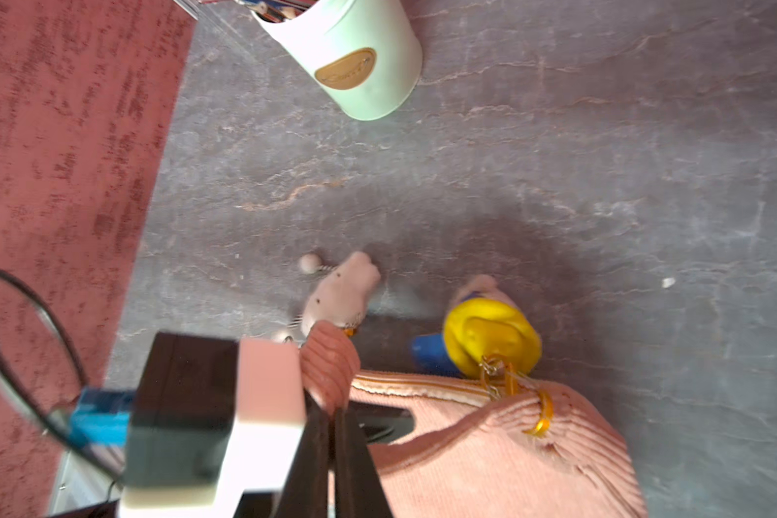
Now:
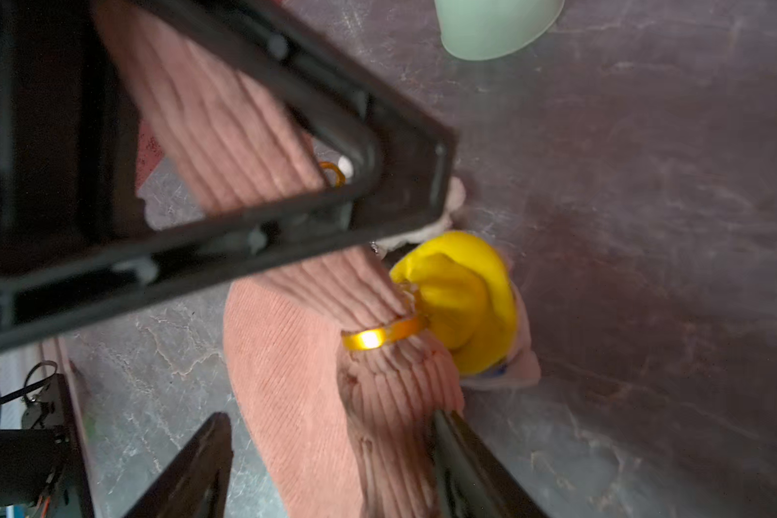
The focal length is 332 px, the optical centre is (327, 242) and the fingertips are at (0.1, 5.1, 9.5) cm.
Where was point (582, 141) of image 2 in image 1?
[463, 180]
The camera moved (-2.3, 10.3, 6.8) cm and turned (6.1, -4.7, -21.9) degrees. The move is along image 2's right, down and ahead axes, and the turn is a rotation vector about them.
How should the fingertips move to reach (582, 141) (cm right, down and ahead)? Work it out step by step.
Match in image 1: (463, 180)
Lens distortion: small
Corrected for the turn = (463, 180) rotated by (-6.1, 4.7, 21.9) degrees = (502, 275)
Parallax in y = 275 - 141 = 134 px
Pixels from centre = 275 - 242 = 33 px
Depth = (focal length * move down - pixels from centre * move ahead) / parallax = (332 * 10.3 - 33 * 6.8) / 134 = (3419.6 - 224.4) / 134 = 3195.2 / 134 = 23.8 cm
Right of the camera: about 18.3 cm
Down from the camera: about -6.8 cm
Offset = (right, down, depth) - fingertips = (18.3, -6.8, 23.8) - (0.1, 5.1, 9.5) = (18.2, -11.9, 14.3) cm
Is that point where the fingertips would close? no
